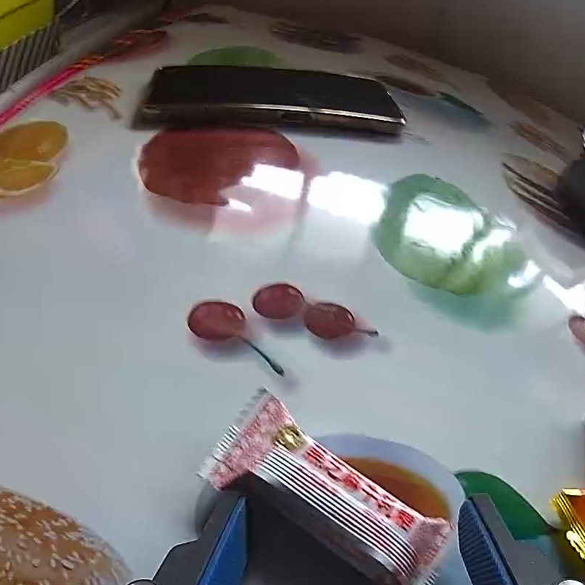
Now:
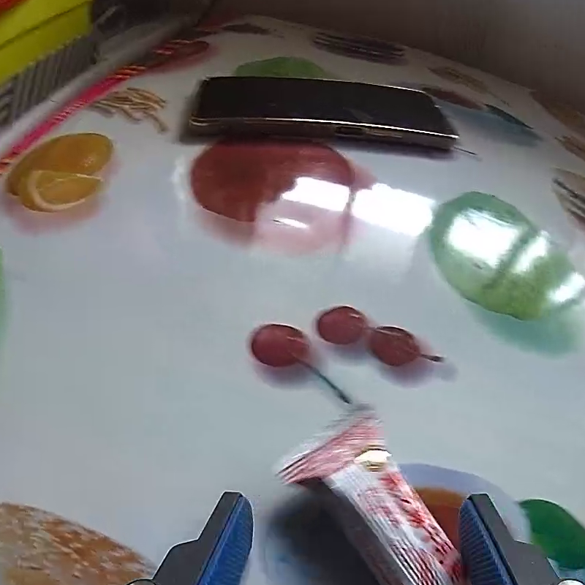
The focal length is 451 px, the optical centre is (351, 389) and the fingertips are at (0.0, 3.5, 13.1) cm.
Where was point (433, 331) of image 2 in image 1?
[372, 308]
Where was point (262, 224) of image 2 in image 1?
[209, 207]
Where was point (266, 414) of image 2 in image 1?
[202, 386]
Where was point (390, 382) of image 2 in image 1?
[323, 354]
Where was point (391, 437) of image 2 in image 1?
[318, 409]
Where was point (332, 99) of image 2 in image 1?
[284, 87]
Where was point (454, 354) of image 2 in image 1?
[392, 328]
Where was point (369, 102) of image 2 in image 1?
[321, 89]
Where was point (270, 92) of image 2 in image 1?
[223, 80]
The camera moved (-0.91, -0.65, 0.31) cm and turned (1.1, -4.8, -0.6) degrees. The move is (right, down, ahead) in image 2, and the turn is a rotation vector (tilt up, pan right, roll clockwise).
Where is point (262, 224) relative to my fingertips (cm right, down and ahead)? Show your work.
Match in image 1: (209, 207)
Lens distortion: too large to triangulate
Estimated depth: about 18.3 cm
Right of the camera: about -3.9 cm
Down from the camera: about -7.2 cm
From the fingertips = (right, down, depth) - fingertips = (-3.9, -7.2, 18.3) - (0.0, 3.5, 13.1) = (-3.9, -10.7, 5.2) cm
Between the fingers? no
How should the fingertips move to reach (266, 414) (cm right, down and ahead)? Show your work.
Match in image 1: (202, 386)
Lens distortion: too large to triangulate
Estimated depth: about 14.2 cm
Right of the camera = (x - centre x) * depth / focal length = (266 - 351) * 14.2 / 451 = -2.7 cm
Down from the camera = (y - centre y) * depth / focal length = (414 - 389) * 14.2 / 451 = 0.8 cm
From the fingertips = (right, down, depth) - fingertips = (-2.7, 0.8, 14.2) - (0.0, 3.5, 13.1) = (-2.7, -2.7, 1.1) cm
Between the fingers? no
